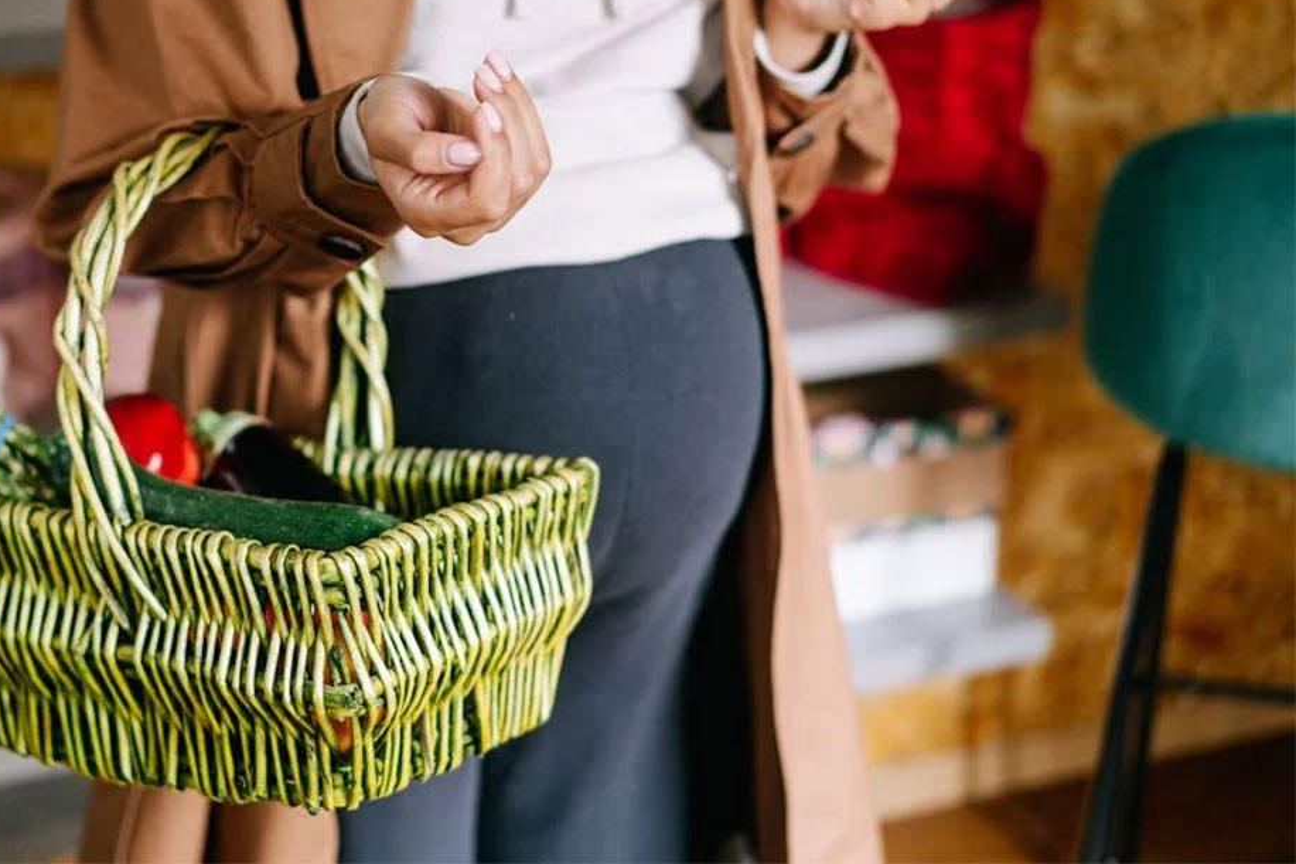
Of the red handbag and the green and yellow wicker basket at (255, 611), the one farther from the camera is the red handbag.
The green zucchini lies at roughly 1.63 m from the camera.
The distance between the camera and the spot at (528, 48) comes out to 1.76 m.
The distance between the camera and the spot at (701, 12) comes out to 1.80 m.
